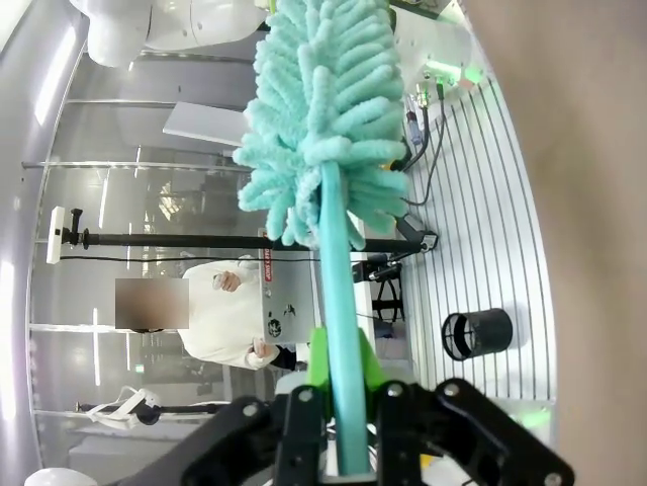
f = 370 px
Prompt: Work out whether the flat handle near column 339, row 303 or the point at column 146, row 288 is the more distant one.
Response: The point at column 146, row 288.

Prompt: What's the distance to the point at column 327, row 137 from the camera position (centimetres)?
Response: Approximately 15.0 centimetres.

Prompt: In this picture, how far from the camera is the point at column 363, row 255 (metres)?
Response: Approximately 0.862 metres.

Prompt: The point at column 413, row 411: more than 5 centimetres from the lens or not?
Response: Yes.

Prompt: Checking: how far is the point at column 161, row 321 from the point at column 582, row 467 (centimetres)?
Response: Approximately 144.6 centimetres.

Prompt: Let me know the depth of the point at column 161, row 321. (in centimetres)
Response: Approximately 136.1 centimetres.

